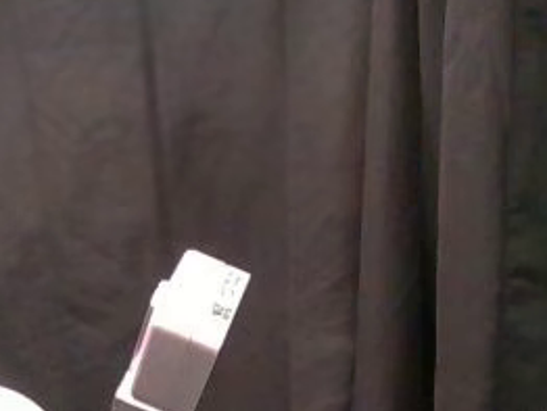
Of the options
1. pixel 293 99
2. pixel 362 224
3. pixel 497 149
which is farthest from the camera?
pixel 293 99

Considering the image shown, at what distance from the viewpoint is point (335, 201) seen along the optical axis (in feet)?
3.627

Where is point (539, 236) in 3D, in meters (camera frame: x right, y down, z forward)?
(0.266, 0.033, 0.845)

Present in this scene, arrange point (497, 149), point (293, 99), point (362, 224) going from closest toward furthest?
point (497, 149), point (362, 224), point (293, 99)

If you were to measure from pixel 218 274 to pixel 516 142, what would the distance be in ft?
2.069

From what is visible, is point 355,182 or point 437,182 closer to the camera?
point 437,182

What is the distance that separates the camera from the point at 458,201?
2.805 ft

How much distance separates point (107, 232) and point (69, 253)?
6.6 centimetres

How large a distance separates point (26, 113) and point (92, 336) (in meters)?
0.340

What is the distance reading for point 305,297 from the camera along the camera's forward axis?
114.1cm

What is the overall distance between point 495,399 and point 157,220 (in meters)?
0.551

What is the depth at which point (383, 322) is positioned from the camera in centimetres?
101.1

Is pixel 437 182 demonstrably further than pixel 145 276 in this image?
No

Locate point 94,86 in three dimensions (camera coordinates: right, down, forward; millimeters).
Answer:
(-249, -163, 1162)

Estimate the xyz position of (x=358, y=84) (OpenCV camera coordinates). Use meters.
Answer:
(0.105, -0.149, 1.074)

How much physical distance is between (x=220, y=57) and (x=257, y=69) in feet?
0.176

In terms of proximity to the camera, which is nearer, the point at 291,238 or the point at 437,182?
the point at 437,182

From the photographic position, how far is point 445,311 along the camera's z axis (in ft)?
2.863

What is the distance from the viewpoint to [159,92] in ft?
3.809

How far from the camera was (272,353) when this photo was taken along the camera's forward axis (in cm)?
120.7

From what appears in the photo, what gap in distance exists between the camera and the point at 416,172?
97.3cm

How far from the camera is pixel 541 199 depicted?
84.6 cm

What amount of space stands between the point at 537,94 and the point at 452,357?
278 millimetres
